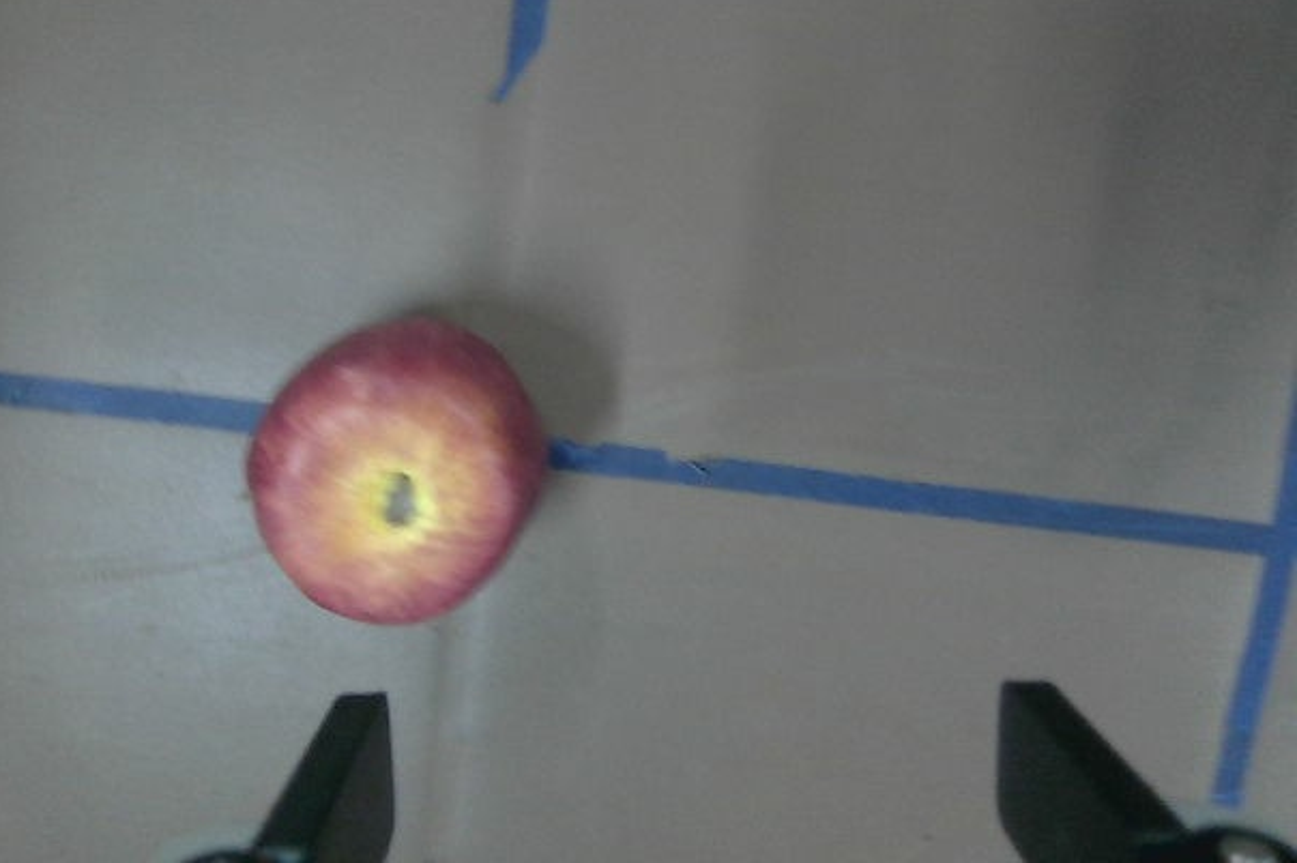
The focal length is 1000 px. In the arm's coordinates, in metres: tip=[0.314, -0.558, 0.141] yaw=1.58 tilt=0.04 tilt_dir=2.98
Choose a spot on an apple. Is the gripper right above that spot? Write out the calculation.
Apple: pixel (398, 456)
Going straight down, the gripper lands at: (652, 507)
Gap right in the picture ≈ -0.064 m
Gap up in the picture ≈ 0.027 m
Picture right, in the arm's axes = (cos(yaw), sin(yaw)) = (cos(1.58), sin(1.58)) = (-0.009, 1.000)
Picture up, in the arm's axes = (-sin(yaw), cos(yaw)) = (-1.000, -0.009)
Move = gap right * picture right + gap up * picture up = -0.064 * (-0.009, 1.000) + 0.027 * (-1.000, -0.009) = (-0.026, -0.064) m
Target = tip + move = (0.314, -0.558) + (-0.026, -0.064) = (0.288, -0.622) m
Length of the move = sqrt((-0.026)^2 + (-0.064)^2) = 0.069 m
Lined up (within 0.02 m)? 0.069 >= 0.02, so no
